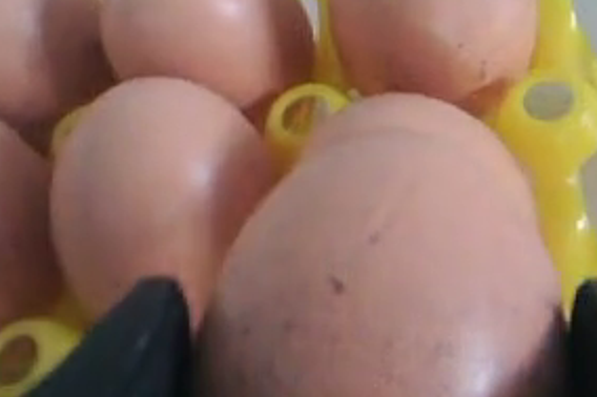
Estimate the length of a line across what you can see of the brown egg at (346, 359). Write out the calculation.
Physical size ≈ 3.8 cm
Edge pixels: (196, 359), (564, 359)
Size in pixels = 564 - 196 = 368 px
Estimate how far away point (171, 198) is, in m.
0.17
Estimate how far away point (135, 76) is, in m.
0.20
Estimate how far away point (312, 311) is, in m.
0.10
